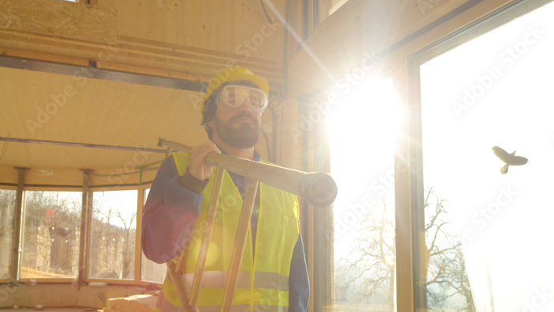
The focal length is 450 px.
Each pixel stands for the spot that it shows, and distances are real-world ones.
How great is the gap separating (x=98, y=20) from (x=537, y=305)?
3.51m

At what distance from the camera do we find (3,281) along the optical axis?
915cm

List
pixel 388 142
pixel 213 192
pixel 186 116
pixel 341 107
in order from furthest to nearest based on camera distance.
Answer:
pixel 186 116
pixel 341 107
pixel 388 142
pixel 213 192

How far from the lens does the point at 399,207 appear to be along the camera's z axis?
271cm

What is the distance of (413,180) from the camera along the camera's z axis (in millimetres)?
2661

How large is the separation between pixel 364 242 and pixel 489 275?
3.62 ft

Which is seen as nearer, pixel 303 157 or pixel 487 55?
pixel 487 55

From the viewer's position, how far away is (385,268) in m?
2.90

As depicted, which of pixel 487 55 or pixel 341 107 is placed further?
pixel 341 107

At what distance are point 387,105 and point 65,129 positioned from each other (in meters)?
5.25

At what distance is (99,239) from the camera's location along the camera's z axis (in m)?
9.58

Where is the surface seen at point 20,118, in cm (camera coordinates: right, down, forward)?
(-347, -50, 619)

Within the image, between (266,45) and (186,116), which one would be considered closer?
(266,45)

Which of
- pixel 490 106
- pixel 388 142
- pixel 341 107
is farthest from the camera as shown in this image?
pixel 341 107

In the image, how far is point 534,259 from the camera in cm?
190

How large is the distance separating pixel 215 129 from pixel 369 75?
1610 mm

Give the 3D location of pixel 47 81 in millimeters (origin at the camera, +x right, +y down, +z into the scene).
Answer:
(-2430, -782, 4876)

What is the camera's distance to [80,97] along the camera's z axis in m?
5.27

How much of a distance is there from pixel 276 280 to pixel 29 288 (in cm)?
931

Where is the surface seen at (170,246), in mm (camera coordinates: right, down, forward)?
(-358, 305, 1505)

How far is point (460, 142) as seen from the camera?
2383 mm

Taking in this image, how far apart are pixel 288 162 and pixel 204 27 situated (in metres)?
1.39

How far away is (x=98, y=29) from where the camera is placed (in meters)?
3.63
